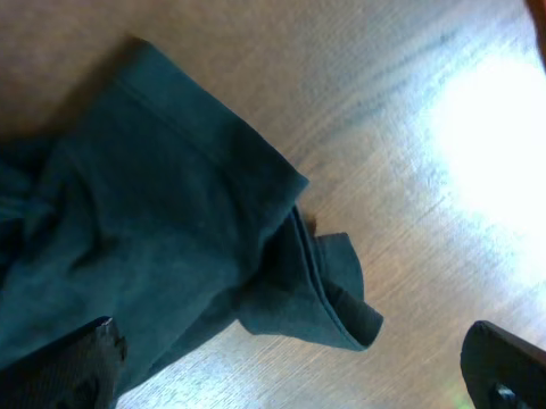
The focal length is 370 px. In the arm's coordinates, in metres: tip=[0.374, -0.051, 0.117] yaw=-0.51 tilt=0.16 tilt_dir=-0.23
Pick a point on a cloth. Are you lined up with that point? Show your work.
Cloth: at (126, 220)
Going straight down, the gripper lands at: (269, 231)
Gap right in the picture ≈ -0.061 m
Gap up in the picture ≈ 0.000 m
Picture right, in the arm's axes = (cos(yaw), sin(yaw)) = (cos(-0.51), sin(-0.51)) = (0.873, -0.488)
Picture up, in the arm's axes = (-sin(yaw), cos(yaw)) = (0.488, 0.873)
Move = gap right × picture right + gap up × picture up = -0.061 × (0.873, -0.488) + 0.000 × (0.488, 0.873) = (-0.053, 0.030) m
Goal = tip + move = (0.374, -0.051) + (-0.053, 0.030) = (0.321, -0.021) m
Distance to move = √((-0.053)² + 0.030²) = 0.061 m
Lined up (within 0.02 m)? 0.061 ≥ 0.02, so no
